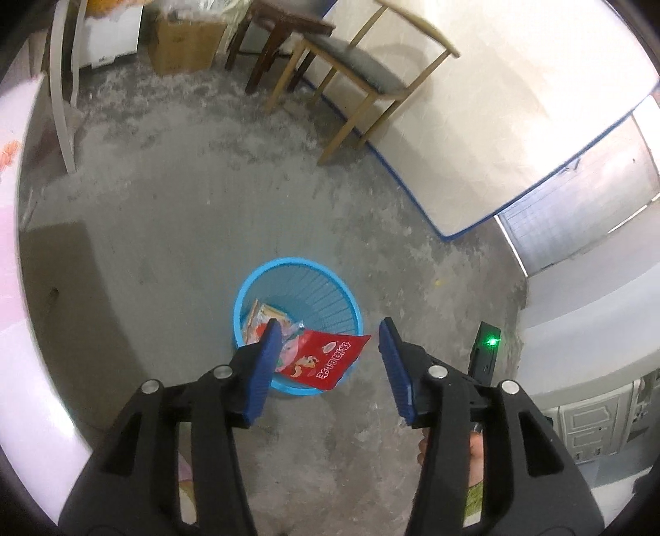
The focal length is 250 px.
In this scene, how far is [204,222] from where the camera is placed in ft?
2.074

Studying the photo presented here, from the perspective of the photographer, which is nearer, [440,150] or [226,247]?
[226,247]

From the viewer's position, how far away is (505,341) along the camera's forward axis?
4.155 ft

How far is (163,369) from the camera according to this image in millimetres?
442

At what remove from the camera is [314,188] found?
89.3 centimetres

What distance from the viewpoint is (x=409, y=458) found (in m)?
0.645

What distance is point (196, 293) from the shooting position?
1.818 ft

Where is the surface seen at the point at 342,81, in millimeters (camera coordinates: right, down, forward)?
(59, -964, 1092)

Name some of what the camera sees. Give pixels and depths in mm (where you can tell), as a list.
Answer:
- bin (248,297)
- red bag (326,363)
- chair (363,78): 633 mm

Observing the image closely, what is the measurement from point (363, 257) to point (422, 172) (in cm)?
59.1

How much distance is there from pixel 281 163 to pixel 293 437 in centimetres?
86.9

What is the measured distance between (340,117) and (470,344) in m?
1.342

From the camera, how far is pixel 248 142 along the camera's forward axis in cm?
82.2

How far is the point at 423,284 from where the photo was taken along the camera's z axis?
3.295ft

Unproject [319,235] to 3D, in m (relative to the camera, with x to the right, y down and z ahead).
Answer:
(-0.040, -0.092, 0.819)

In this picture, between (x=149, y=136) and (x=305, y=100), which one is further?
(x=305, y=100)

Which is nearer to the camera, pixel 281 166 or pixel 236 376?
pixel 236 376

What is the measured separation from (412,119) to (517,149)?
1.686 ft
